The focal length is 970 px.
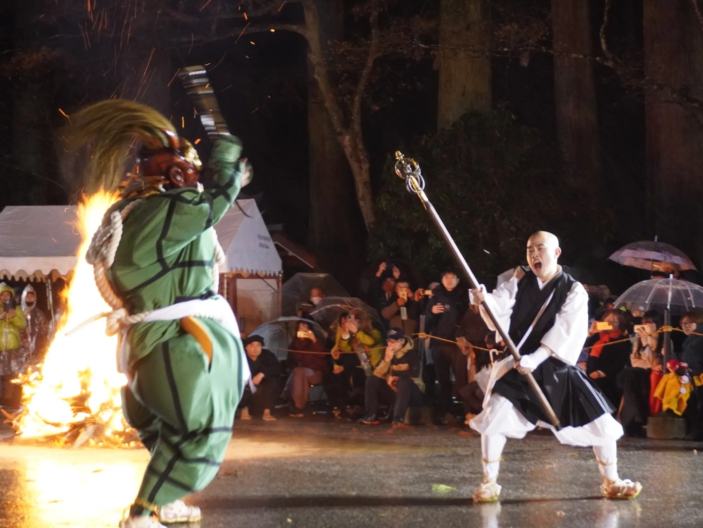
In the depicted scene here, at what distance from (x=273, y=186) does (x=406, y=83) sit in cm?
663

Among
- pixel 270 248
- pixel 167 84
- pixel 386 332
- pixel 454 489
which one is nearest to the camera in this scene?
pixel 454 489

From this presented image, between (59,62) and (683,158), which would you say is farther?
(59,62)

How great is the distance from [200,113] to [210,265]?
852 mm

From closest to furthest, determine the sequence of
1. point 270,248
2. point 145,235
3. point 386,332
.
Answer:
point 145,235 → point 386,332 → point 270,248

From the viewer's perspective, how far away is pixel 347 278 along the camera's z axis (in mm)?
19500

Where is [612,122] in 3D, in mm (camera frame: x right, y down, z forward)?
(5670, -3066, 21062)

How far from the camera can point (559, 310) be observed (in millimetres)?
6375

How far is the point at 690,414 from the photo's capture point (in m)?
9.62

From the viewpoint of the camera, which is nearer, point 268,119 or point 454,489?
point 454,489

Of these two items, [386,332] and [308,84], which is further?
[308,84]

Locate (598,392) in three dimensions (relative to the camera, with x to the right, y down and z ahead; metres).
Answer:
(1.63, 0.85, 6.39)

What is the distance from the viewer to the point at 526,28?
14.7 meters

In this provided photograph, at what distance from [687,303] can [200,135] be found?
1576 centimetres

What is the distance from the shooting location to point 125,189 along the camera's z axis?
559 centimetres

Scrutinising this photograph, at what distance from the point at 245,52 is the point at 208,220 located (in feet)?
56.2

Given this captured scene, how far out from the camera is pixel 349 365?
11.7m

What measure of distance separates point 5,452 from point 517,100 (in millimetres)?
14550

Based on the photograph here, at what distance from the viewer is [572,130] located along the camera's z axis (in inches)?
645

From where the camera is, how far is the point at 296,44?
22.1 metres

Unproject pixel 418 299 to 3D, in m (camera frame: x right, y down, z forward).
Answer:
(0.80, 0.43, 11.60)

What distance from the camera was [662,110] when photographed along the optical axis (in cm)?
1555

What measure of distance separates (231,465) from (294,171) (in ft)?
58.8
